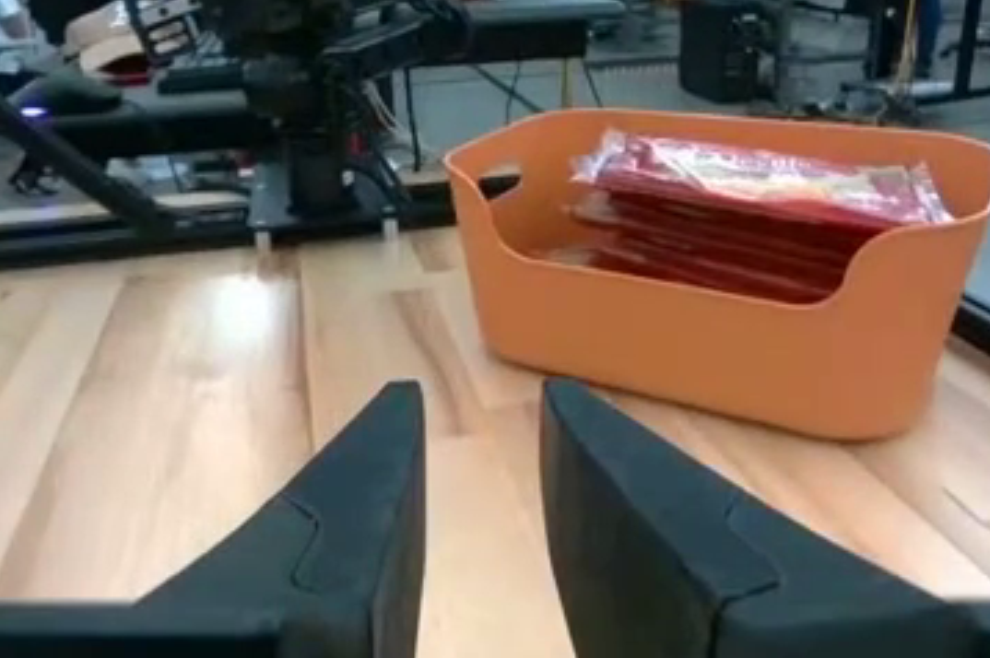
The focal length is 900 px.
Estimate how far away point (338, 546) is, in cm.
6.5
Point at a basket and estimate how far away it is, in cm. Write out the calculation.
Pixel: (814, 369)
Edge pixels: (467, 253), (960, 291)
Size in the image = √((960 − 467)² + (291 − 253)²) = 494 px
True size ≈ 24.3 cm
Depth = focal length × true size / size in the image = 900 × 24.3 / 494 = 44.3 cm
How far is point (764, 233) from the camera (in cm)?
47.0
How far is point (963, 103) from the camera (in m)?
4.21
